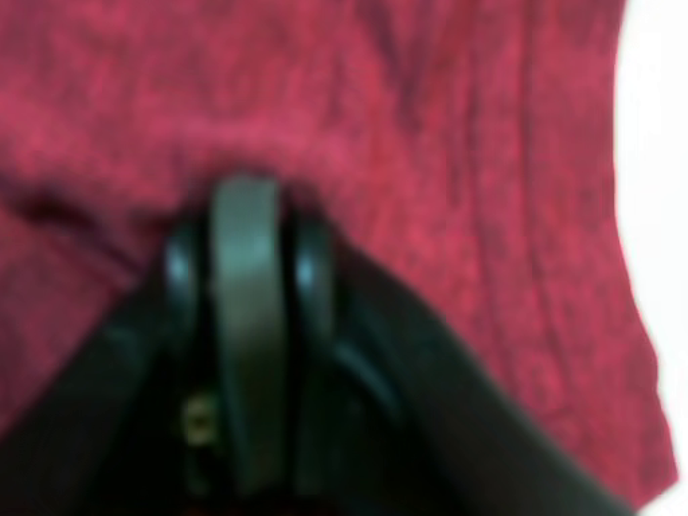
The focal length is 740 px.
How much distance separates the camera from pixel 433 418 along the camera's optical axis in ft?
0.231

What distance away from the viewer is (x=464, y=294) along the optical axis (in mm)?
110

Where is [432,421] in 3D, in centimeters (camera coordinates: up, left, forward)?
(-1.5, -0.8, 7.0)

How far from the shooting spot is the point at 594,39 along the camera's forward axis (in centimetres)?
12.0

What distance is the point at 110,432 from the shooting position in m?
0.067

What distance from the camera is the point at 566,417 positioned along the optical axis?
0.109 meters

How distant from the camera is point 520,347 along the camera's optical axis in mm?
110

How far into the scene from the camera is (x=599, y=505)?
6.2 cm

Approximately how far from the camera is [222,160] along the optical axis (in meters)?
0.106

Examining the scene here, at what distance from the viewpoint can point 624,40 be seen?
0.121m
